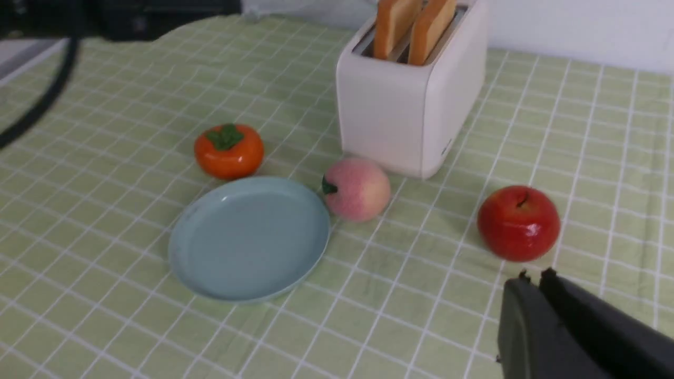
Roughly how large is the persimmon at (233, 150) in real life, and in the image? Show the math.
Physical size: about 8.7 cm
Edges: (195, 158), (263, 145)
Size in the image = sqrt((263 - 195)^2 + (158 - 145)^2) = 69 px
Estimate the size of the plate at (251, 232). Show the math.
Physical size: about 18.7 cm
Edges: (170, 239), (328, 239)
Size in the image = 328 - 170 = 158 px
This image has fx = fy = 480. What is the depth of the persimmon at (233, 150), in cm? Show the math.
Depth = focal length * physical size / size in the image = 480 * 8.7 / 69 = 60.5 cm
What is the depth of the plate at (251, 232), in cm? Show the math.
Depth = focal length * physical size / size in the image = 480 * 18.7 / 158 = 56.8 cm
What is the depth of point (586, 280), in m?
0.489
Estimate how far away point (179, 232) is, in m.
0.571
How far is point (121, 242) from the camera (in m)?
0.594
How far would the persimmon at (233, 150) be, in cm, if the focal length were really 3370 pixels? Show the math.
Depth = focal length * physical size / size in the image = 3370 * 8.7 / 69 = 424.9 cm
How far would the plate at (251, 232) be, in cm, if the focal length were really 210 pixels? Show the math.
Depth = focal length * physical size / size in the image = 210 * 18.7 / 158 = 24.9 cm
